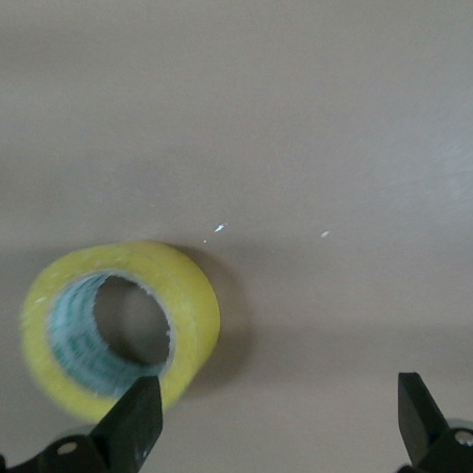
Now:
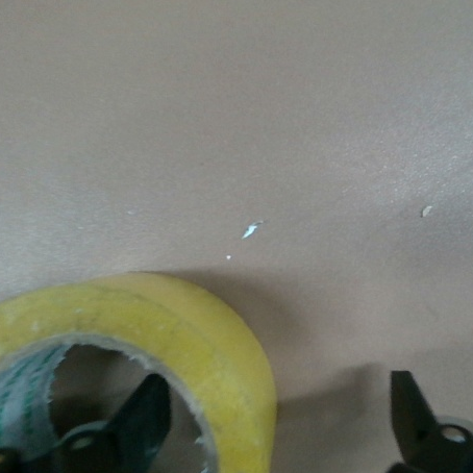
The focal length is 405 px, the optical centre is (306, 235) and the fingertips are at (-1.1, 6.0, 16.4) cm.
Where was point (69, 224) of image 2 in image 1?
[117, 207]
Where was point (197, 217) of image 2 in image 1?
[190, 215]
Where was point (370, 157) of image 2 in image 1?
[296, 197]
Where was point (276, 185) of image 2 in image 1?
[239, 204]
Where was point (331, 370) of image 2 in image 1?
[253, 317]
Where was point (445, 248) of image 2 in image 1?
[331, 258]
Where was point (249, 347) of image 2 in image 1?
[206, 294]
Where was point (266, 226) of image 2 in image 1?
[229, 227]
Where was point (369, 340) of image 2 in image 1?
[278, 304]
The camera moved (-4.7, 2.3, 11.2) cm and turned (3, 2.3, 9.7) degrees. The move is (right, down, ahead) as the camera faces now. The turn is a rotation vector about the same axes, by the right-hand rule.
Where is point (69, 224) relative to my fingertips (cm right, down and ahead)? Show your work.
In image 1: (117, 207)
Lens distortion: small
With the camera's turn undone = (117, 207) rotated by (-3, -2.3, -9.7) degrees = (97, 262)
Parallax in y = 262 - 224 = 38 px
Pixels from centre = 262 - 235 = 27 px
Depth = (focal length * move down - pixels from centre * move ahead) / parallax = (405 * 2.3 - 27 * 11.2) / 38 = (931.5 - 302.4) / 38 = 629.1 / 38 = 16.6 cm
Right of the camera = (x - centre x) * depth / focal length = (69 - 306) * 16.6 / 405 = -9.7 cm
Down from the camera = (y - centre y) * depth / focal length = (224 - 235) * 16.6 / 405 = -0.5 cm
Offset = (right, down, depth) - fingertips = (-9.7, -0.5, 16.6) - (-1.1, 6.0, 16.4) = (-8.6, -6.5, 0.2) cm
Is that point where the fingertips would close? no
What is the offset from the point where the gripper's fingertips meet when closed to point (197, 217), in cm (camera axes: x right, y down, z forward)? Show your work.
In image 1: (190, 215)
Lens distortion: small
With the camera's turn undone = (190, 215) rotated by (-3, -2.3, -9.7) degrees = (172, 257)
Parallax in y = 257 - 217 = 40 px
Pixels from centre = 257 - 235 = 22 px
Depth = (focal length * move down - pixels from centre * move ahead) / parallax = (405 * 2.3 - 22 * 11.2) / 40 = (931.5 - 246.4) / 40 = 685.1 / 40 = 17.1 cm
Right of the camera = (x - centre x) * depth / focal length = (197 - 306) * 17.1 / 405 = -4.6 cm
Down from the camera = (y - centre y) * depth / focal length = (217 - 235) * 17.1 / 405 = -0.8 cm
Offset = (right, down, depth) - fingertips = (-4.6, -0.8, 17.1) - (-1.1, 6.0, 16.4) = (-3.5, -6.8, 0.7) cm
Is that point where the fingertips would close? no
